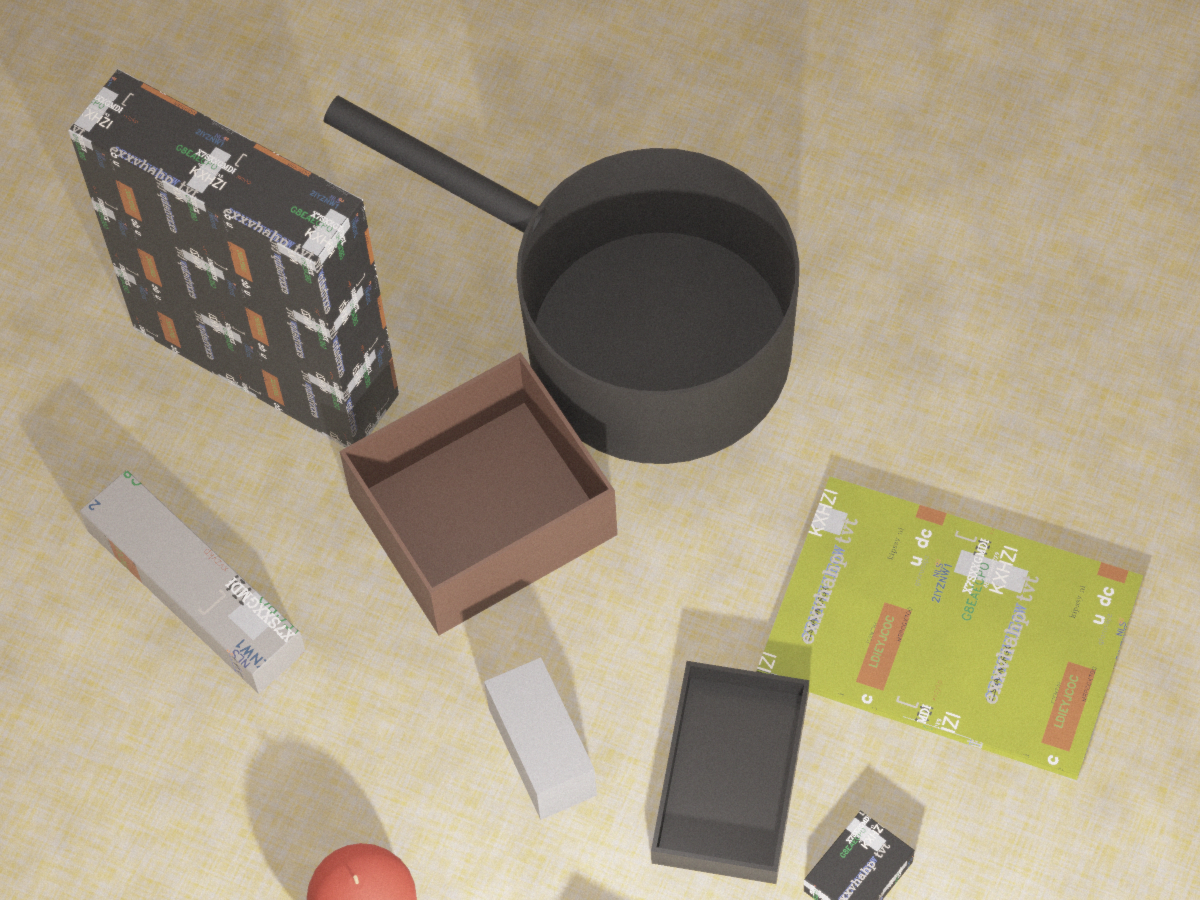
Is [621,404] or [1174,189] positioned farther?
[1174,189]

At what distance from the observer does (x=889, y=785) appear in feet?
7.432

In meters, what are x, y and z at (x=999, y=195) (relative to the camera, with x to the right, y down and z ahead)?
(0.300, -0.191, 2.470)

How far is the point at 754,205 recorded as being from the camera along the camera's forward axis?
2.370 metres

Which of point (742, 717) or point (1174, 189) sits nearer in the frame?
point (742, 717)

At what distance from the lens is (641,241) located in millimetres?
2458

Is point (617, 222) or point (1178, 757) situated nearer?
point (1178, 757)

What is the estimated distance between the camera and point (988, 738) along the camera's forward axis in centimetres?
226.8

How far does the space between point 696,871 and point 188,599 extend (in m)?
0.403

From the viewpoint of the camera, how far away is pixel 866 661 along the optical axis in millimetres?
2297

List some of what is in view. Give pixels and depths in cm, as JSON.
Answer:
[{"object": "box", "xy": [193, 581], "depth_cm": 231.0}, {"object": "tray", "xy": [730, 772], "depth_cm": 227.0}]

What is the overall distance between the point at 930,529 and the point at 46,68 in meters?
0.779

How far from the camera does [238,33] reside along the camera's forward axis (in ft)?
8.385

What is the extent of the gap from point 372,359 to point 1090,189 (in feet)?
1.852

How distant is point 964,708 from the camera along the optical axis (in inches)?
89.71

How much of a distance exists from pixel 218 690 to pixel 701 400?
396 mm

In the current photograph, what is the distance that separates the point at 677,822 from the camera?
7.398 ft

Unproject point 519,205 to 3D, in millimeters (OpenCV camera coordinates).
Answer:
(-57, -174, 2344)
